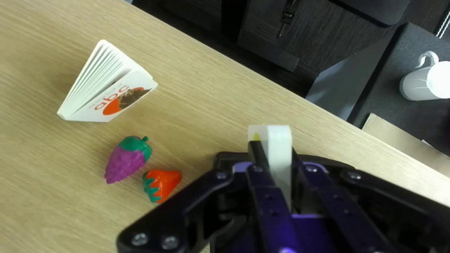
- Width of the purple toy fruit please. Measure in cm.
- 4.1 cm
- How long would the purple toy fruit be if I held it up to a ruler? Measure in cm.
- 6.5 cm
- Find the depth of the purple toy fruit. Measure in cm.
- 32.1 cm
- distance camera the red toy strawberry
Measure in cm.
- 32.7 cm
